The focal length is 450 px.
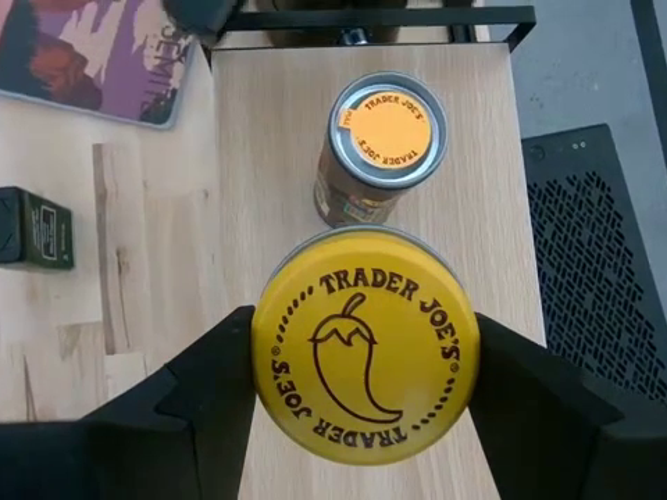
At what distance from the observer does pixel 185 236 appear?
414mm

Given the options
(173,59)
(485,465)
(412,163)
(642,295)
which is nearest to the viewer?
(412,163)

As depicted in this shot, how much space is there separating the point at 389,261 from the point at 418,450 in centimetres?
4.1

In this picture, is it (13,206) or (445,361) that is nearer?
(445,361)

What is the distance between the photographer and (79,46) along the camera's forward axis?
41.9 centimetres

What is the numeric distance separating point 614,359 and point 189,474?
0.708 meters

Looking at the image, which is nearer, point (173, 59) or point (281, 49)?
point (281, 49)

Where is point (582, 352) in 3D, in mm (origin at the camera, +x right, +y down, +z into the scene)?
(342, 140, 624)

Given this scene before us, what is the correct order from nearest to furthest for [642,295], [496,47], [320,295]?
1. [320,295]
2. [496,47]
3. [642,295]

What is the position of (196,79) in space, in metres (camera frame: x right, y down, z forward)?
(-0.134, -0.166, 0.433)

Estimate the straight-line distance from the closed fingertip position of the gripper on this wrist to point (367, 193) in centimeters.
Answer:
8.9

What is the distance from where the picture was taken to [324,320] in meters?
0.088

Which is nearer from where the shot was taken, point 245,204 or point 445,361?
point 445,361

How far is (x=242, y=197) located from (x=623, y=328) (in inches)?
23.59

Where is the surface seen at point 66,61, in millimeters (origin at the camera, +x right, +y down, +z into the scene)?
(-254, -179, 415)

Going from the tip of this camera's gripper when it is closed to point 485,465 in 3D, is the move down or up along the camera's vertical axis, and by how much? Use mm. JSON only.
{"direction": "down", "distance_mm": 110}

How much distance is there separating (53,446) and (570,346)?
2.277ft

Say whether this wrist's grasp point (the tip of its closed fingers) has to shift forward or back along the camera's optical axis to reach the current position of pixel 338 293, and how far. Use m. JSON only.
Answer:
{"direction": "back", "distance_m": 0.023}

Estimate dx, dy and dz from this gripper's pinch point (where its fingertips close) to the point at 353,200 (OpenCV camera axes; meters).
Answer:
(0.002, -0.041, 0.094)

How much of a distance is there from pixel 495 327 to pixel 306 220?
191 millimetres

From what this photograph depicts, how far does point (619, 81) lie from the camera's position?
4.324 feet

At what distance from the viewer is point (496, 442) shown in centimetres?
8.6

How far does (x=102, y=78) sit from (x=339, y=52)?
0.849 feet

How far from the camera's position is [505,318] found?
0.923 ft

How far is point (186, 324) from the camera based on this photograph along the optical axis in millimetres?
404

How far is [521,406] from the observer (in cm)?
7.8

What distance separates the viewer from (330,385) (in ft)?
0.295
